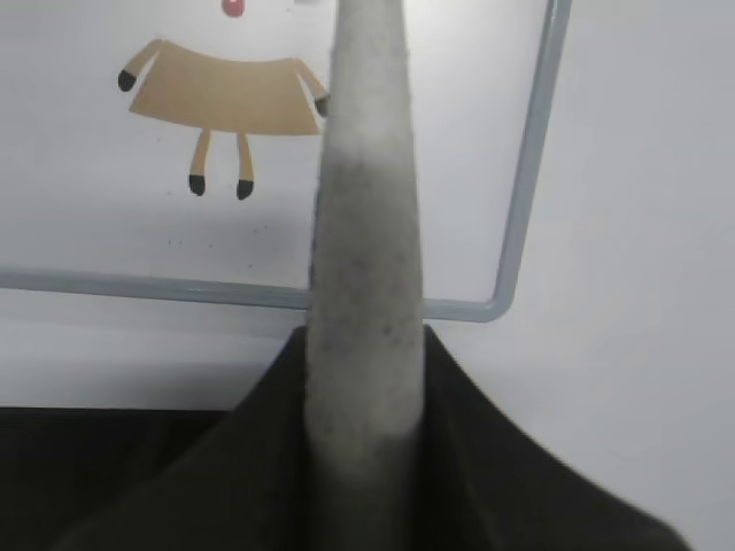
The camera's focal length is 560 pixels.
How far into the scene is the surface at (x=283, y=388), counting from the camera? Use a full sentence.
The z-distance from the camera to the surface at (x=283, y=388) is 91 mm.
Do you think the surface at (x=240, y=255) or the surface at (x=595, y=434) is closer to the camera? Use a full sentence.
In the depth comparison of the surface at (x=240, y=255) and the surface at (x=595, y=434), the closer one is the surface at (x=240, y=255).
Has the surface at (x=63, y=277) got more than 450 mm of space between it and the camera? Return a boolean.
False
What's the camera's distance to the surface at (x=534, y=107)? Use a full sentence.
The camera is separated from the surface at (x=534, y=107) by 199 mm.
